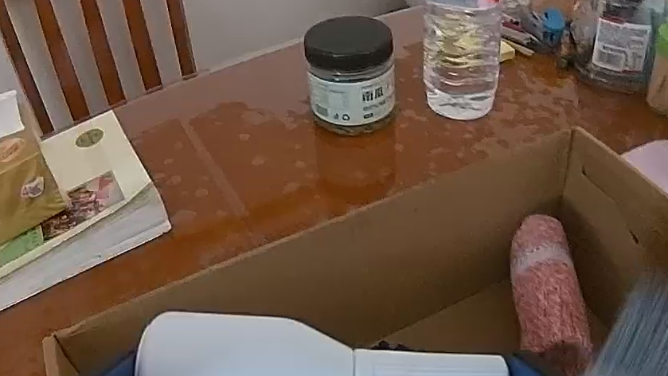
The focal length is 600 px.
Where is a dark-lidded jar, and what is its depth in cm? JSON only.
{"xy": [350, 76], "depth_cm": 44.7}
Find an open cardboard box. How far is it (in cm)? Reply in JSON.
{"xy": [412, 230], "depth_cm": 28.9}
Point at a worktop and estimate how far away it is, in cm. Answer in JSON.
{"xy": [253, 150], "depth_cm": 48.6}
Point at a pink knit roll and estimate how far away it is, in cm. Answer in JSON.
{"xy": [552, 298], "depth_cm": 27.6}
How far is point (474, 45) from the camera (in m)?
0.441
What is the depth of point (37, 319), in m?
0.373
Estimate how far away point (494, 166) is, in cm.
29.0
